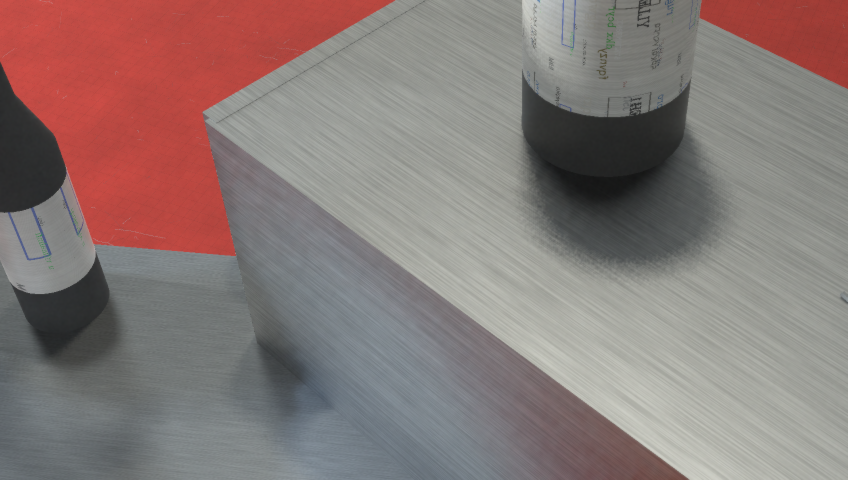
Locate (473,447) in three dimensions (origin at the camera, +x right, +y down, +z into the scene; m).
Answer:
(0.026, 0.110, 0.638)

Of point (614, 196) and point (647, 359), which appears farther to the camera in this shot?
point (614, 196)

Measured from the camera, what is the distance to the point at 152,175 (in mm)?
942

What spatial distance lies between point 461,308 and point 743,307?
0.131m

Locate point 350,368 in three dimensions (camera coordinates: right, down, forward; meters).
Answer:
(-0.043, 0.076, 0.710)

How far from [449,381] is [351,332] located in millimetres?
85

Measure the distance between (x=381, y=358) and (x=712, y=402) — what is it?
0.684ft

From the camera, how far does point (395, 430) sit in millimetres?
709

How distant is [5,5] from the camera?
1122mm

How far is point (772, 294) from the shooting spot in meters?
0.562

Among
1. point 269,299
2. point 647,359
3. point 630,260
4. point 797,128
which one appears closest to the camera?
point 647,359

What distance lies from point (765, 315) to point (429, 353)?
0.168m

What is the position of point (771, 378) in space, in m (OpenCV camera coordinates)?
(0.152, 0.061, 0.528)

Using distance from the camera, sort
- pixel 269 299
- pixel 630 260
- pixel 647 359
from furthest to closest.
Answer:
pixel 269 299, pixel 630 260, pixel 647 359

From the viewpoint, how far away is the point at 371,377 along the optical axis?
0.693 metres

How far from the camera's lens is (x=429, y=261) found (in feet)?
1.933

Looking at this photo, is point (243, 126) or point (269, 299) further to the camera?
point (269, 299)

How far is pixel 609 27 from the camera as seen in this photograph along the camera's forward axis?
1.834 feet

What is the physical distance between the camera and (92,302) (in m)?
0.827

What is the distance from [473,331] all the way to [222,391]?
10.75 inches

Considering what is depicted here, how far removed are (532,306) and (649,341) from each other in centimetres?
5.7

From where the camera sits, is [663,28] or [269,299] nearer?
[663,28]

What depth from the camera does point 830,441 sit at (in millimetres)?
503
